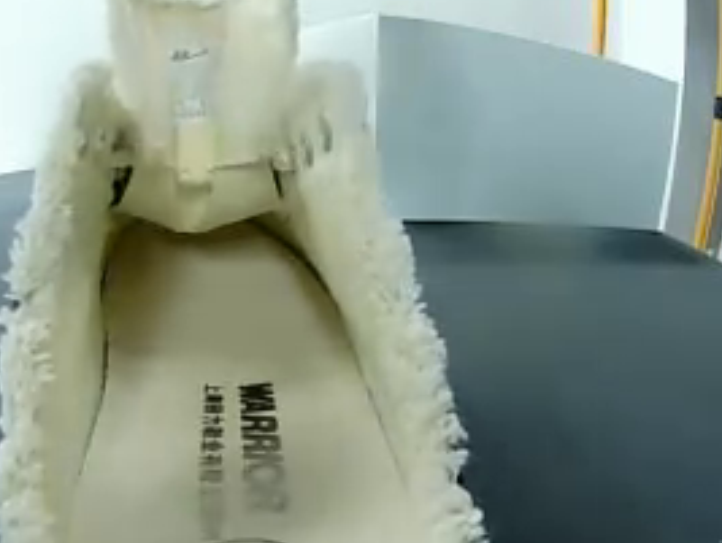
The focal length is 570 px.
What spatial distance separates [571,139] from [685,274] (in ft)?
0.43

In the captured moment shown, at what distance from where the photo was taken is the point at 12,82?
3.852 ft

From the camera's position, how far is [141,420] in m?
0.12

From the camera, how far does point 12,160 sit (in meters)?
1.24

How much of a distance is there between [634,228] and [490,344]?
0.32 m

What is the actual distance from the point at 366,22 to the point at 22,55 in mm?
1201

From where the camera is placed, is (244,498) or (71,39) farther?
(71,39)

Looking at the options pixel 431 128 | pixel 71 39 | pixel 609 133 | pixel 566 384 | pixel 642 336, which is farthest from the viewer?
pixel 71 39

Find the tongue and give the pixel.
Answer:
[201,76]

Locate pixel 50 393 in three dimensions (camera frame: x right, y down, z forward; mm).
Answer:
(-50, 19, 81)

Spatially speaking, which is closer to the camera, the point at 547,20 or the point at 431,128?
the point at 431,128

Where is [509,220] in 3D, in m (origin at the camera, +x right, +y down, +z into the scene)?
(0.114, -0.042, 0.426)

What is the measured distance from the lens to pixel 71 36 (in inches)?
46.90

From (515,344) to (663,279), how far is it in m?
0.18

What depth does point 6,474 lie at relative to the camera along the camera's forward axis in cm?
6.5

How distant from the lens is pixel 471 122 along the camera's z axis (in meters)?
0.39

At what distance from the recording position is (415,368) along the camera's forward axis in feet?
0.32

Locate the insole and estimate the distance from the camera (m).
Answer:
(239, 444), 0.117 m

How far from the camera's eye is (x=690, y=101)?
73.24 inches
